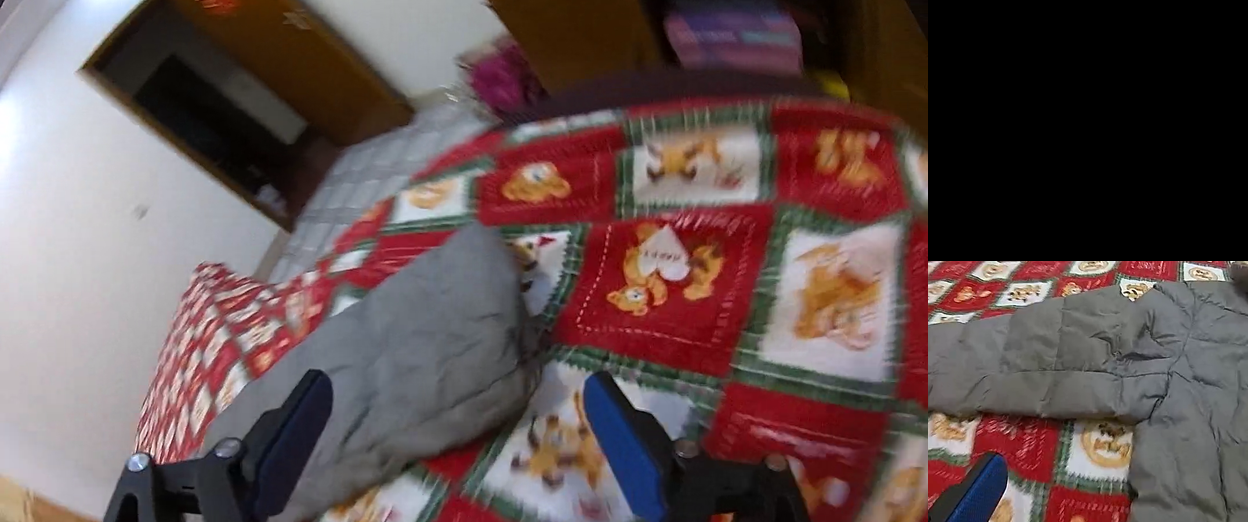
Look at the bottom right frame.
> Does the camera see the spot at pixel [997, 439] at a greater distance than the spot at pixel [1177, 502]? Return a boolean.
true
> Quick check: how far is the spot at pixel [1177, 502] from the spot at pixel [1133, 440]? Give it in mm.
64 mm
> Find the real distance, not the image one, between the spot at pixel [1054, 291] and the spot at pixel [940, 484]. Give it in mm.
293 mm
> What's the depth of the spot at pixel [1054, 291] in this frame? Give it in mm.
399 mm
